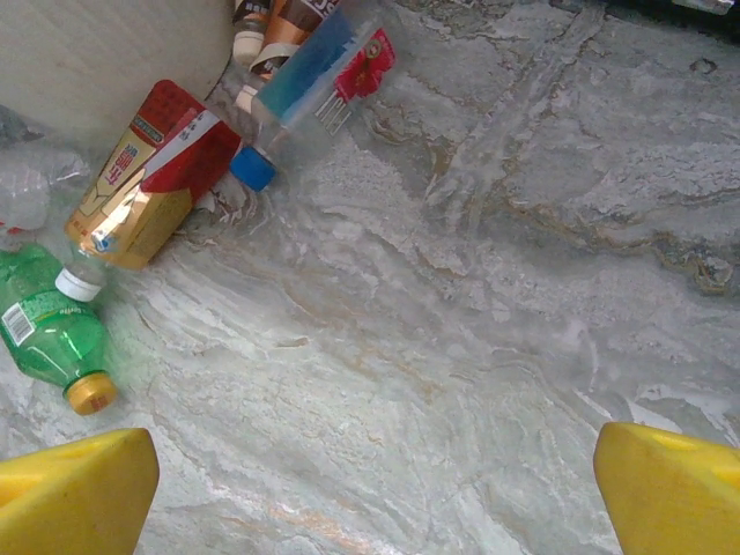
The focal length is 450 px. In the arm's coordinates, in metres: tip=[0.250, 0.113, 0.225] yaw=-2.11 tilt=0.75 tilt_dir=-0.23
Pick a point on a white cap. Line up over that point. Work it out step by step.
White cap: pixel (78, 289)
Going straight down, the gripper lands at: (467, 415)
Gap right in the picture ≈ -0.287 m
Gap up in the picture ≈ 0.098 m
Picture right, in the arm's axes = (cos(yaw), sin(yaw)) = (cos(-2.11), sin(-2.11)) = (-0.513, -0.858)
Picture up, in the arm's axes = (-sin(yaw), cos(yaw)) = (0.858, -0.513)
Move = gap right × picture right + gap up × picture up = -0.287 × (-0.513, -0.858) + 0.098 × (0.858, -0.513) = (0.231, 0.196) m
Target = tip + move = (0.250, 0.113) + (0.231, 0.196) = (0.481, 0.309) m
Distance to move = √(0.231² + 0.196²) = 0.303 m
Lined up already (within 0.02 m)? 0.303 ≥ 0.02, so no
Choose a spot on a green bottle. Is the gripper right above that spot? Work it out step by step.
Green bottle: pixel (52, 334)
Going straight down, the gripper lands at: (467, 415)
Gap right in the picture ≈ -0.292 m
Gap up in the picture ≈ 0.062 m
Picture right, in the arm's axes = (cos(yaw), sin(yaw)) = (cos(-2.11), sin(-2.11)) = (-0.513, -0.858)
Picture up, in the arm's axes = (-sin(yaw), cos(yaw)) = (0.858, -0.513)
Move = gap right × picture right + gap up × picture up = -0.292 × (-0.513, -0.858) + 0.062 × (0.858, -0.513) = (0.203, 0.219) m
Target = tip + move = (0.250, 0.113) + (0.203, 0.219) = (0.453, 0.332) m
Distance to move = √(0.203² + 0.219²) = 0.299 m
Lined up (within 0.02 m)? 0.299 ≥ 0.02, so no
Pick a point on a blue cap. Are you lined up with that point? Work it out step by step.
Blue cap: pixel (250, 167)
Going straight down, the gripper lands at: (467, 415)
Gap right in the picture ≈ -0.139 m
Gap up in the picture ≈ 0.177 m
Picture right, in the arm's axes = (cos(yaw), sin(yaw)) = (cos(-2.11), sin(-2.11)) = (-0.513, -0.858)
Picture up, in the arm's axes = (-sin(yaw), cos(yaw)) = (0.858, -0.513)
Move = gap right × picture right + gap up × picture up = -0.139 × (-0.513, -0.858) + 0.177 × (0.858, -0.513) = (0.223, 0.028) m
Target = tip + move = (0.250, 0.113) + (0.223, 0.028) = (0.473, 0.141) m
Distance to move = √(0.223² + 0.028²) = 0.225 m
Lined up (within 0.02 m)? 0.225 ≥ 0.02, so no
